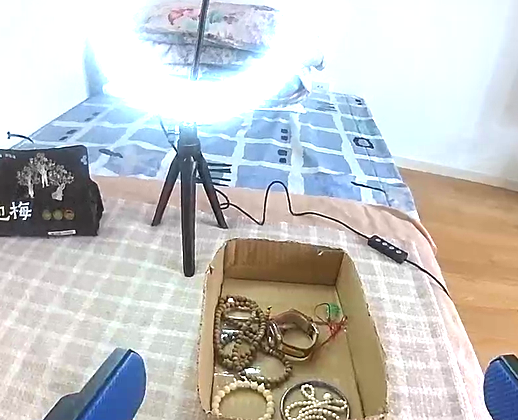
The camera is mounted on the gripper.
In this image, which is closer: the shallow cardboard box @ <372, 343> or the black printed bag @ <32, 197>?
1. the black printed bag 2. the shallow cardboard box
2. the shallow cardboard box

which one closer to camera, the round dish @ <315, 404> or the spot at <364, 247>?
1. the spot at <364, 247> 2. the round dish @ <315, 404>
2. the round dish @ <315, 404>

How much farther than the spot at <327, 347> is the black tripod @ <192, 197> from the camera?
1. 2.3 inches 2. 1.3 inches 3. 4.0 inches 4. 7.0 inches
3. 4.0 inches

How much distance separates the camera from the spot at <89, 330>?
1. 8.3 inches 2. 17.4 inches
2. 17.4 inches

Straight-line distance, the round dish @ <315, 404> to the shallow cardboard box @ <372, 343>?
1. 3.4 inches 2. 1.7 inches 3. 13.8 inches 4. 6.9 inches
1. 3.4 inches

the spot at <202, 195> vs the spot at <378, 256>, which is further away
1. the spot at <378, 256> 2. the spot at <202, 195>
2. the spot at <202, 195>

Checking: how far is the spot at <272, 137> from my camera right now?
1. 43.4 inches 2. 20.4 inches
1. 43.4 inches

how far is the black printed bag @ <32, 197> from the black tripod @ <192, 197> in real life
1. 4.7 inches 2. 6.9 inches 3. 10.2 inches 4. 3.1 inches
3. 10.2 inches

